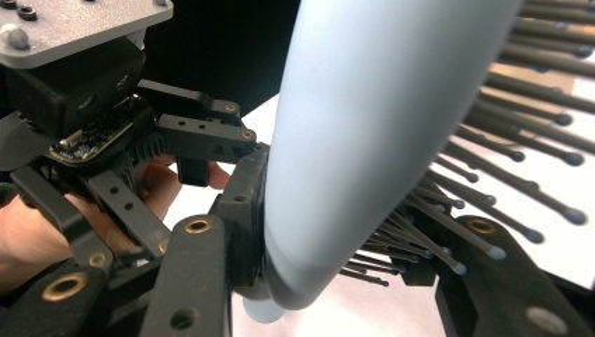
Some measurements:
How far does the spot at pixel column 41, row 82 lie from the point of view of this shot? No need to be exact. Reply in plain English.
The spot at pixel column 41, row 82 is at a depth of 11 centimetres.
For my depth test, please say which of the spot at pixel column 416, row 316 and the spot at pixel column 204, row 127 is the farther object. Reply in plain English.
Seen from the camera, of the spot at pixel column 416, row 316 and the spot at pixel column 204, row 127 the further one is the spot at pixel column 416, row 316.
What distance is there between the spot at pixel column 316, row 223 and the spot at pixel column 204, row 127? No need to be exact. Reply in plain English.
The 3D distance between the spot at pixel column 316, row 223 and the spot at pixel column 204, row 127 comes to 11 centimetres.
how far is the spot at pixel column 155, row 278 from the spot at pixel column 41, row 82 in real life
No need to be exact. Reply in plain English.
As the crow flies, the spot at pixel column 41, row 82 to the spot at pixel column 155, row 278 is 10 centimetres.
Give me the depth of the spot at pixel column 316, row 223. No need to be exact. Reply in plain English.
Relative to the camera, the spot at pixel column 316, row 223 sits at a depth of 6 centimetres.
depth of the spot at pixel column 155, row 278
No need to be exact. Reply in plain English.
By my estimate, the spot at pixel column 155, row 278 is 7 centimetres from the camera.
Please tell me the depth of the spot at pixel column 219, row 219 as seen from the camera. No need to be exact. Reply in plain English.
The z-distance from the camera to the spot at pixel column 219, row 219 is 7 centimetres.
